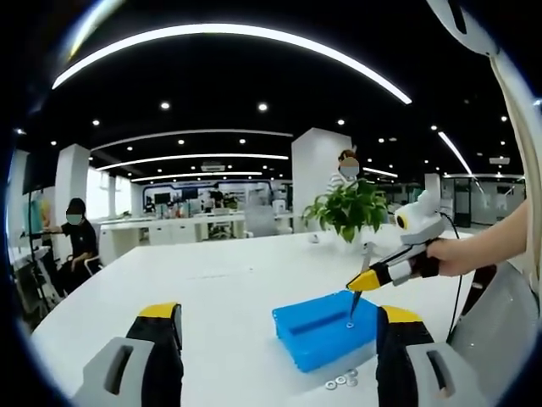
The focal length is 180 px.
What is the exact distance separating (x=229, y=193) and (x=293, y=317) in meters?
5.090

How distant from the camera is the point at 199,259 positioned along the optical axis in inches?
28.64

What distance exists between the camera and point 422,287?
35.8 cm

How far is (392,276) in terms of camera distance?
0.681ft

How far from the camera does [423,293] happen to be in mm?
328

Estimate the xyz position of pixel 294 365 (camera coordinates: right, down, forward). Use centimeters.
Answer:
(2.0, 21.3, 20.0)

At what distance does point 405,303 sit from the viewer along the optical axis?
12.29 inches

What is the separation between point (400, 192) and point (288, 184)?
346.3 centimetres

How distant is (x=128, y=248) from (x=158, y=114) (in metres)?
2.444

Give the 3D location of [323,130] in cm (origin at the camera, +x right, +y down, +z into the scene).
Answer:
(84.4, -180.7, 314.5)

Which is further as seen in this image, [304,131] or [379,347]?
[304,131]

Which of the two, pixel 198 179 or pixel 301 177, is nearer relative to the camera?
pixel 301 177

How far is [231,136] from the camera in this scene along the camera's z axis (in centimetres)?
393.0

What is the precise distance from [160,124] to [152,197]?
2877mm

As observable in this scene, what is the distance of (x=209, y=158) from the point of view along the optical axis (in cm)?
477.7

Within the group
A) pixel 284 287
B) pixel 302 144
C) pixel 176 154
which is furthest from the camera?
pixel 176 154

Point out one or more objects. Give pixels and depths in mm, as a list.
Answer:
- leafy plant [351, 209]: 687 mm
- blue container [327, 331]: 273 mm

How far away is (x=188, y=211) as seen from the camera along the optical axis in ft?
15.760
